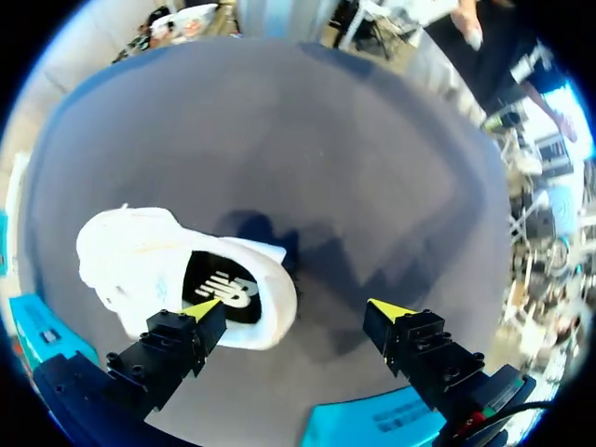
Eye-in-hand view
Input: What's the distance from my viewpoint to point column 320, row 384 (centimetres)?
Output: 21.7 centimetres
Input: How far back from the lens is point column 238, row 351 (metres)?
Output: 0.206 metres
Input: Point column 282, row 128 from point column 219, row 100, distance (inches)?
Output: 4.3 inches
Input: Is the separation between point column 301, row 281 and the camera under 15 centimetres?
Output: no
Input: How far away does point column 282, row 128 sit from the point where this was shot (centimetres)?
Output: 23.5 centimetres
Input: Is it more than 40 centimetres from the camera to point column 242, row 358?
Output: no
